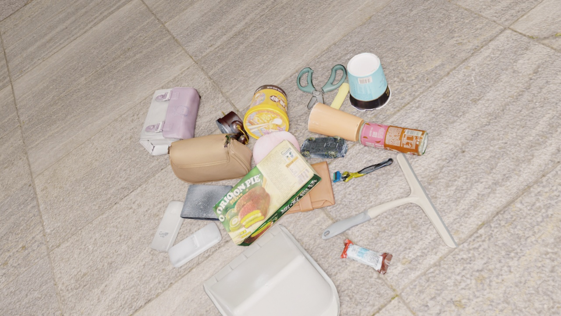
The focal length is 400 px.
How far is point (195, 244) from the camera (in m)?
0.96
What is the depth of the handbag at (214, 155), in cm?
102.3
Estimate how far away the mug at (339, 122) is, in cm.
99.7
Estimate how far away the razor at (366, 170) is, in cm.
92.7
